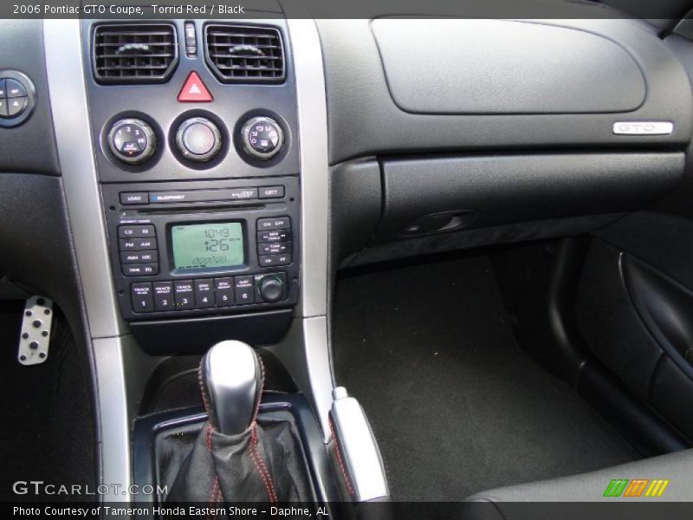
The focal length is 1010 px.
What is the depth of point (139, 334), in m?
0.984
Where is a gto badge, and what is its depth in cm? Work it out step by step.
Position in the image: (644, 127)
Opposite edges: (613, 128), (673, 127)
Span in pixels = sqrt((673 - 613)**2 + (128 - 127)**2) = 60 px
Actual span ~ 6.7 cm
Depth = focal length * actual span / span in pixels = 1010 * 6.7 / 60 = 112.8 cm
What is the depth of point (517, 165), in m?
1.098
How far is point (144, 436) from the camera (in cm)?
94.3
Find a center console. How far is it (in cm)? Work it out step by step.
Position in the image: (203, 237)
Opposite edges: (158, 22), (262, 497)
Span in pixels = sqrt((262 - 158)**2 + (497 - 22)**2) = 486 px
Actual span ~ 46.1 cm
Depth = focal length * actual span / span in pixels = 1010 * 46.1 / 486 = 95.8 cm
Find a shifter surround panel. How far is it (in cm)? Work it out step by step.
Position in the image: (197, 421)
Opposite edges: (132, 444), (323, 445)
Span in pixels = sqrt((323 - 132)**2 + (445 - 444)**2) = 191 px
Actual span ~ 18.0 cm
Depth = focal length * actual span / span in pixels = 1010 * 18.0 / 191 = 95.2 cm
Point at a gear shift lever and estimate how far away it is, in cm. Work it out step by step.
Position in the image: (241, 438)
Opposite edges: (223, 341), (251, 501)
Span in pixels = sqrt((251 - 223)**2 + (501 - 341)**2) = 162 px
Actual span ~ 13.7 cm
Depth = focal length * actual span / span in pixels = 1010 * 13.7 / 162 = 85.4 cm
